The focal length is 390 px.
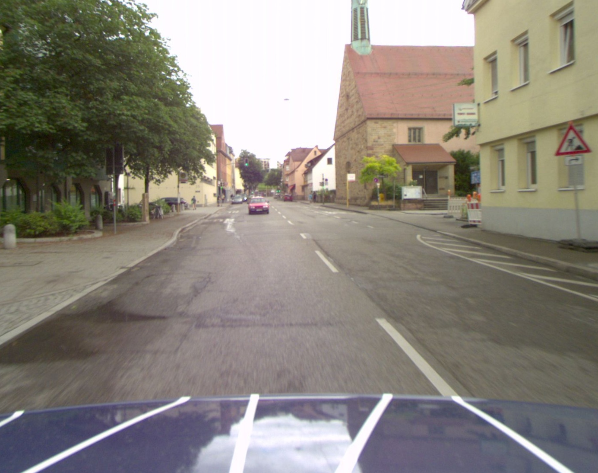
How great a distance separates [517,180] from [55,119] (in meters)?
14.8

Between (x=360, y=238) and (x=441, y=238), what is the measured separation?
2817mm

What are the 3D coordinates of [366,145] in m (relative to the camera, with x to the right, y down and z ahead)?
(6.62, -9.41, 40.26)

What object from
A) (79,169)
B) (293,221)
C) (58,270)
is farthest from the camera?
(293,221)

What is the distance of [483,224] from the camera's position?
14.8 m

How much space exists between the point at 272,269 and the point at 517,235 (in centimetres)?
837

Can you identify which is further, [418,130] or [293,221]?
[418,130]

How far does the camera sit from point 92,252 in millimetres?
11394

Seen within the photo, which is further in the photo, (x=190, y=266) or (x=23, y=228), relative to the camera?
(x=23, y=228)

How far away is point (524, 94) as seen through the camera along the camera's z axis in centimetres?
1187

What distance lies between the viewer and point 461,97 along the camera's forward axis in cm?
4326

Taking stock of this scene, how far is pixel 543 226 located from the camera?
11834 mm

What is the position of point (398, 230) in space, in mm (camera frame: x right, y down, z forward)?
(4077, -320, 17279)

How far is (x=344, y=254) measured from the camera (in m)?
11.2

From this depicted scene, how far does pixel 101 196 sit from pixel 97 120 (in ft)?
67.1

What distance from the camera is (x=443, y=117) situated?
4108 centimetres

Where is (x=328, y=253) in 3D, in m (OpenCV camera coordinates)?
(0.76, 0.44, 11.29)

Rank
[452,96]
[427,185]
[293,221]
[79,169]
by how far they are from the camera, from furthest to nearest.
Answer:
1. [452,96]
2. [427,185]
3. [293,221]
4. [79,169]

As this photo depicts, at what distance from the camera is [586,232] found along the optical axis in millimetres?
10348

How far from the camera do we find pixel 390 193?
117 ft

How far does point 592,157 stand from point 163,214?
922 inches

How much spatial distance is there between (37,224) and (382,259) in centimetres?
1128

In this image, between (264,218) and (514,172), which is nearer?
(514,172)
